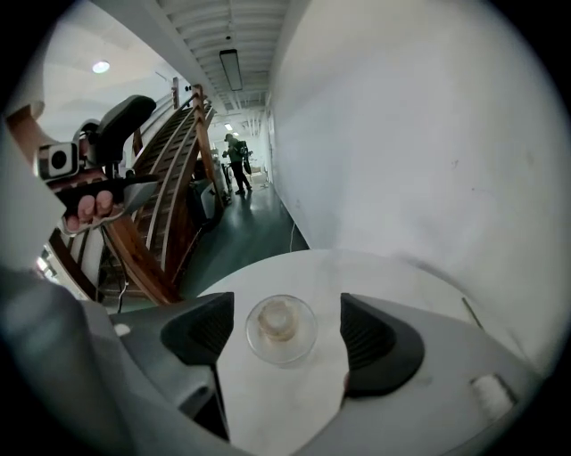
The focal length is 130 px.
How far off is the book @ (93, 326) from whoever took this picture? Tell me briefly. There isn't a book in this view.
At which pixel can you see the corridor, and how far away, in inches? (260, 206), 103.1in
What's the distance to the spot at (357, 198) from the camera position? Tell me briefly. It's about 20.9in away.
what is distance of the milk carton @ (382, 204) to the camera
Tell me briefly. There isn't a milk carton in this view.
